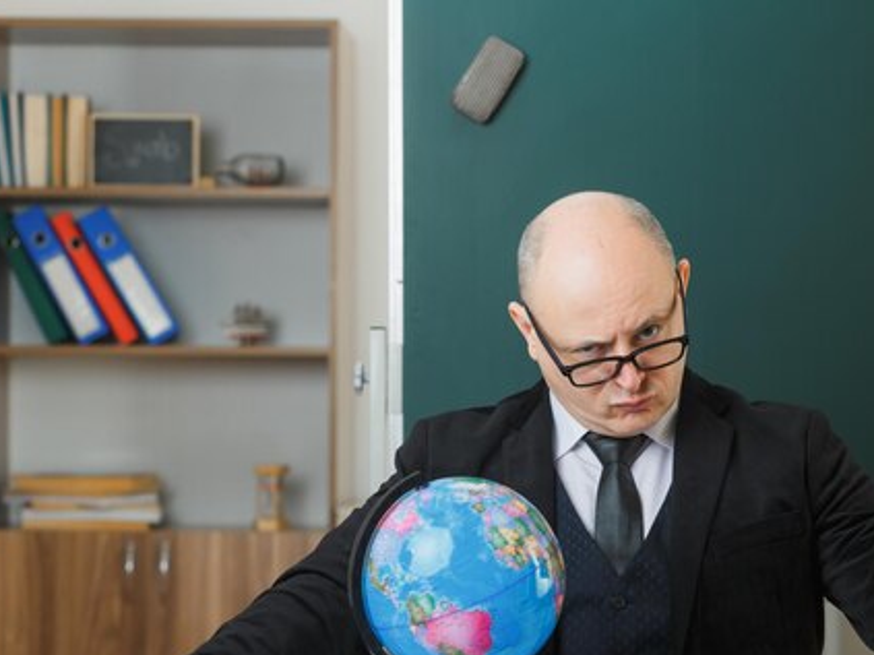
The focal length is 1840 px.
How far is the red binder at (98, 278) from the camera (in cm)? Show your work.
Endpoints: (58, 211), (131, 344)
Actual size ≈ 45.2 cm
Size in the image = √((131 - 58)² + (344 - 211)²) = 152 px
Depth = focal length × actual size / size in the image = 1840 × 45.2 / 152 = 547.2 cm
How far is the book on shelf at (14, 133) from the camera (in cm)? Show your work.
Endpoints: (13, 91), (18, 186)
Actual size ≈ 28.3 cm
Size in the image = √((18 - 13)² + (186 - 91)²) = 95 px
Depth = focal length × actual size / size in the image = 1840 × 28.3 / 95 = 548.1 cm
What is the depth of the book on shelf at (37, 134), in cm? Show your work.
Endpoints: (35, 92), (35, 187)
Actual size ≈ 28.1 cm
Size in the image = 187 - 92 = 95 px
Depth = focal length × actual size / size in the image = 1840 × 28.1 / 95 = 544.3 cm
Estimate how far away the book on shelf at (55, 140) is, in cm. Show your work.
Endpoints: (57, 95), (57, 187)
Actual size ≈ 27.4 cm
Size in the image = 187 - 95 = 92 px
Depth = focal length × actual size / size in the image = 1840 × 27.4 / 92 = 548.0 cm
